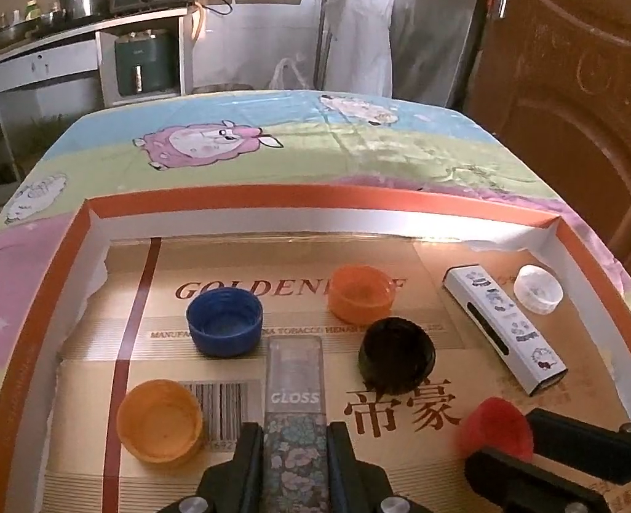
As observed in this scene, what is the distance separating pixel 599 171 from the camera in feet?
1.75

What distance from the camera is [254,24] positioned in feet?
5.29

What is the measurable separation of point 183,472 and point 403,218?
0.568 ft

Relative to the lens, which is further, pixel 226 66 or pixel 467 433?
pixel 226 66

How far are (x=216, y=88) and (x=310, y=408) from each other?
1.90 meters

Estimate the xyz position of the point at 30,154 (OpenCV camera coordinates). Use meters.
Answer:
(-1.299, -0.563, 1.362)

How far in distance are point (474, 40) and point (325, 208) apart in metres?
1.07

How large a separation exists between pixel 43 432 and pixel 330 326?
129 millimetres

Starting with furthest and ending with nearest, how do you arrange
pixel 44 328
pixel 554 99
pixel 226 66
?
pixel 226 66
pixel 554 99
pixel 44 328

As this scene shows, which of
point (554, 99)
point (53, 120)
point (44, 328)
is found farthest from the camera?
point (53, 120)

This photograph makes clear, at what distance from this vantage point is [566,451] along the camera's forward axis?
108mm

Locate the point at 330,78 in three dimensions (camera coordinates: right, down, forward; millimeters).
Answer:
(63, -686, 1330)

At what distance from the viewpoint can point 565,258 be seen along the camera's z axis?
0.711 feet

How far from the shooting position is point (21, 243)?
0.20 meters

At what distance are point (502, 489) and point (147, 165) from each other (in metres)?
0.31

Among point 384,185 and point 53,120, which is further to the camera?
point 53,120

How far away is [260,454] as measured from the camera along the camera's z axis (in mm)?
94

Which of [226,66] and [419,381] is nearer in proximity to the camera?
[419,381]

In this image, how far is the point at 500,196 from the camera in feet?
1.01

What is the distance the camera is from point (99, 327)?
0.484 feet

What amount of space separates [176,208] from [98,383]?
101mm

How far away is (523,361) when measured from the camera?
0.476 feet

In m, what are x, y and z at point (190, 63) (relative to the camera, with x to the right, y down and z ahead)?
(-0.517, -0.878, 1.445)
